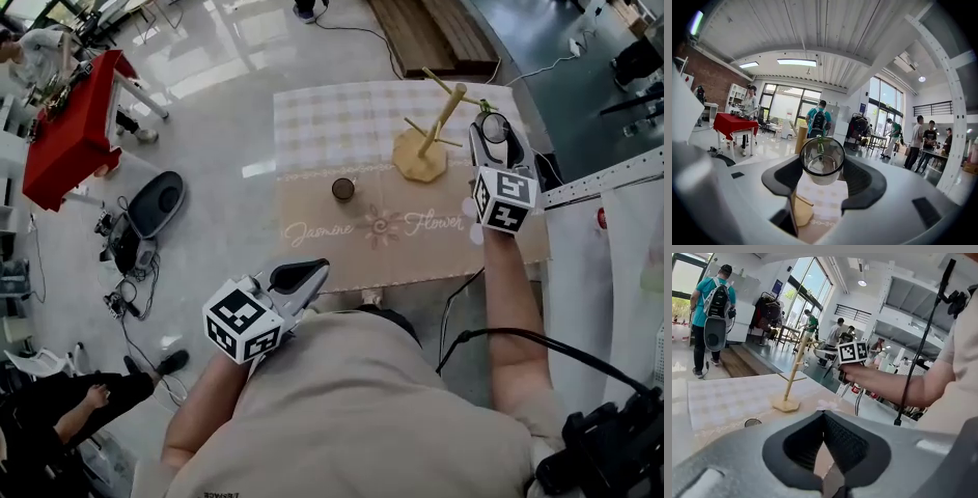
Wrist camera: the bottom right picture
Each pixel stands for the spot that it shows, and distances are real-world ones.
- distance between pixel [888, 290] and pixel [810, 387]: 1.19 metres
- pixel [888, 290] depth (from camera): 0.75 metres
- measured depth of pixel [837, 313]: 5.64 metres
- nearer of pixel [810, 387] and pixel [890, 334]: Pixel [810, 387]
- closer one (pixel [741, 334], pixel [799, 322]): Pixel [741, 334]
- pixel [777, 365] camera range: 2.10 metres
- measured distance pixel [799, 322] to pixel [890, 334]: 4.83 metres
